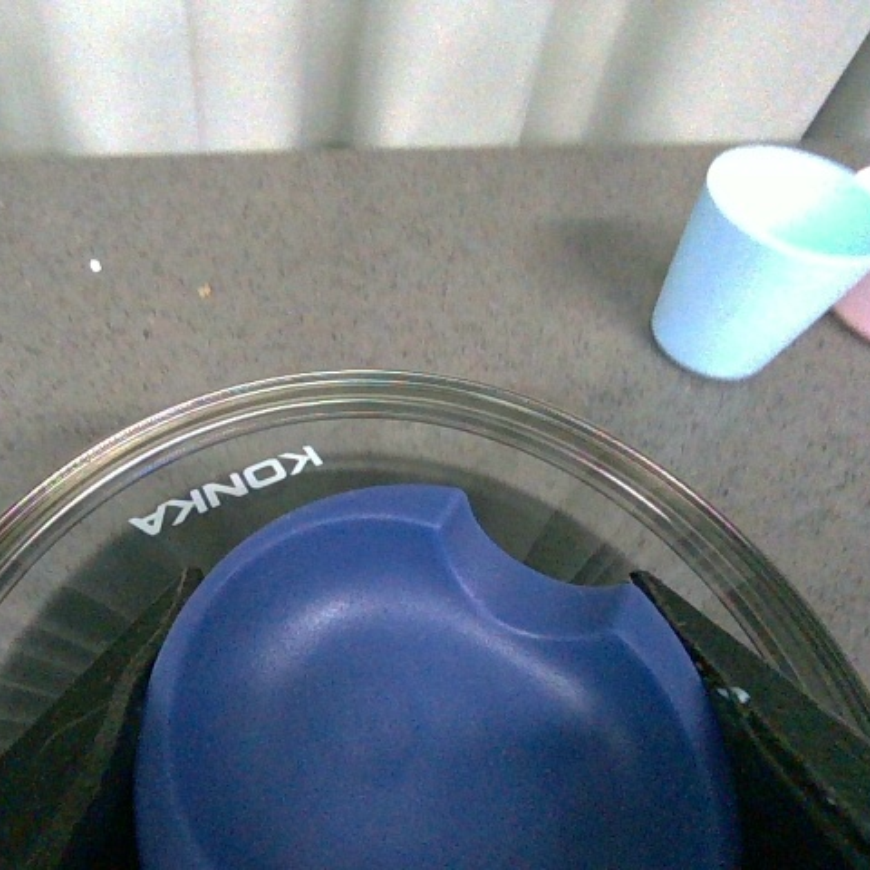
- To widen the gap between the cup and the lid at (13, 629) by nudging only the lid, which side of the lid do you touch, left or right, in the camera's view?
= right
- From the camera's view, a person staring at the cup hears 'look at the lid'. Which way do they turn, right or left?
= left
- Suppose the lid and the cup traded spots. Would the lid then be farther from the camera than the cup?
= yes
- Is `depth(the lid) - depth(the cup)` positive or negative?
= negative
